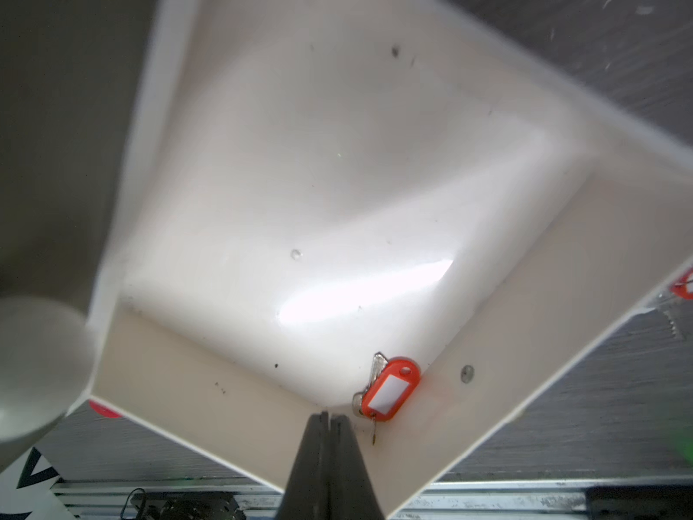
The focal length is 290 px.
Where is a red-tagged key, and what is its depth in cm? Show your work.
Pixel: (398, 380)
Opposite edges: (376, 379), (404, 400)
Apparent size = sqrt((404 - 376)^2 + (400 - 379)^2) = 35 px
Real size ≈ 2.3 cm
Distance from the camera = focal length * real size / apparent size = 290 * 2.3 / 35 = 19.1 cm
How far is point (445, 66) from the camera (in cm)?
11.2
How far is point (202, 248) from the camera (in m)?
0.167
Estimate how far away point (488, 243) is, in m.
0.138
